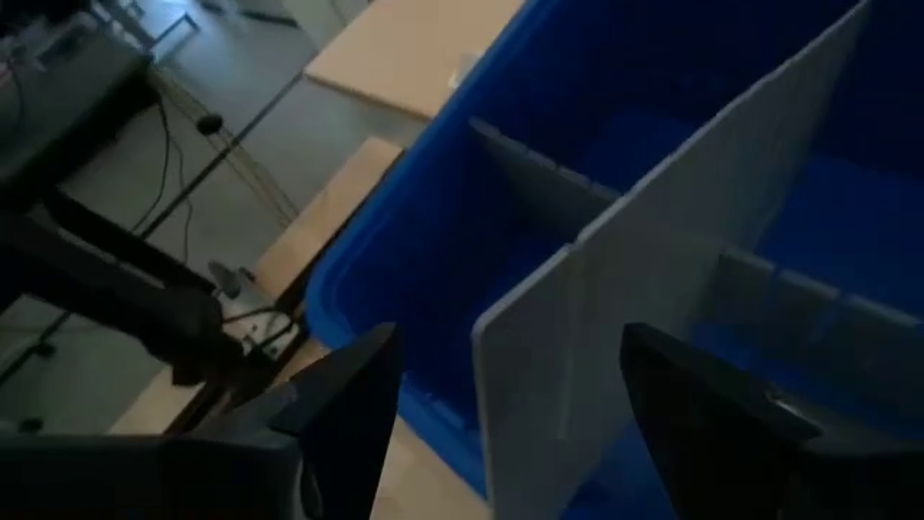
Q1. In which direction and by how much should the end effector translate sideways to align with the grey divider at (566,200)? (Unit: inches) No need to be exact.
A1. right by 3 inches

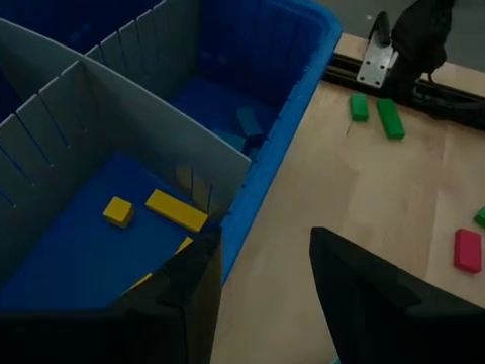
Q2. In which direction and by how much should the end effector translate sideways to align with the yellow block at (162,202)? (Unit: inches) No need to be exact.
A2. left by 5 inches

